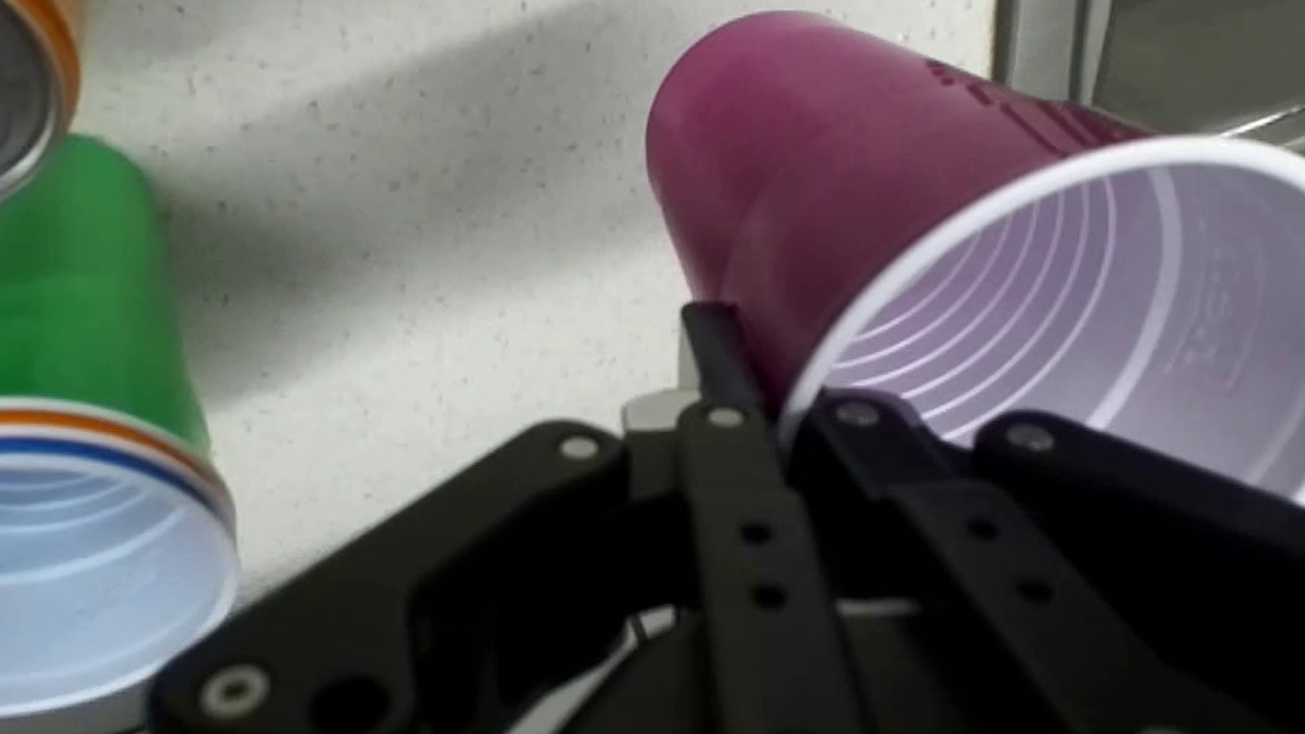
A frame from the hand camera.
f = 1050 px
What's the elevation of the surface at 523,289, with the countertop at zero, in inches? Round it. It's 0 in up.
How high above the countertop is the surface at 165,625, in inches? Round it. It's 5 in up.
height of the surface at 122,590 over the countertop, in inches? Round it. Its height is 5 in.
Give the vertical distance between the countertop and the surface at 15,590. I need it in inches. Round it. Its height is 5 in.
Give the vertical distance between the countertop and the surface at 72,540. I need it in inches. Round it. Its height is 4 in.
